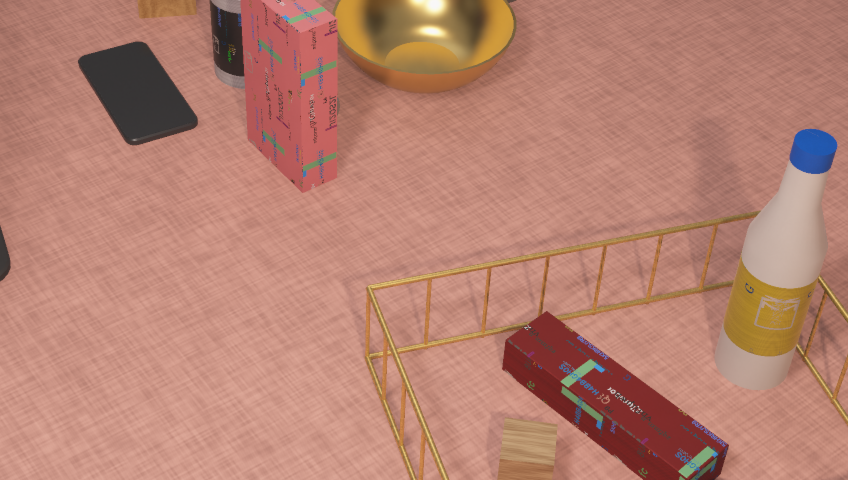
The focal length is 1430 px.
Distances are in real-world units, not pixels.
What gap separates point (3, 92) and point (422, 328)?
504 millimetres

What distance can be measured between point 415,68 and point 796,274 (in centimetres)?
51.3

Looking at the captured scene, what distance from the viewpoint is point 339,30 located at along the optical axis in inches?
55.53

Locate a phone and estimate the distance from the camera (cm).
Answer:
(137,93), 138.3 cm

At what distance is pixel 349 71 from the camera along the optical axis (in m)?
1.437

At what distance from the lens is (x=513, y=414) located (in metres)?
1.118

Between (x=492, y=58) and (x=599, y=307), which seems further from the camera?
(x=492, y=58)

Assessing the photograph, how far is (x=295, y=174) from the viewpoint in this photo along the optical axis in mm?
1294

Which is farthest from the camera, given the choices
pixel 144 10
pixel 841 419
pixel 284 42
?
pixel 144 10

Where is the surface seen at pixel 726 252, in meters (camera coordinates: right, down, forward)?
(0.267, 0.011, 1.265)

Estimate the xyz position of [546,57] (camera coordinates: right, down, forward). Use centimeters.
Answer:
(12.5, -18.7, 146.9)

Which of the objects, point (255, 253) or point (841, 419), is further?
point (255, 253)

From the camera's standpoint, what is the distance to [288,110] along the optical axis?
4.111ft

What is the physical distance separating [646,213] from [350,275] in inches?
11.02

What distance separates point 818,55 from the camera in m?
1.492

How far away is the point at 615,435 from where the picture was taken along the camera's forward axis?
1076 mm

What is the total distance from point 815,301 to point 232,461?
1.685ft

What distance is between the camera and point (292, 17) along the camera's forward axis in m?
1.194
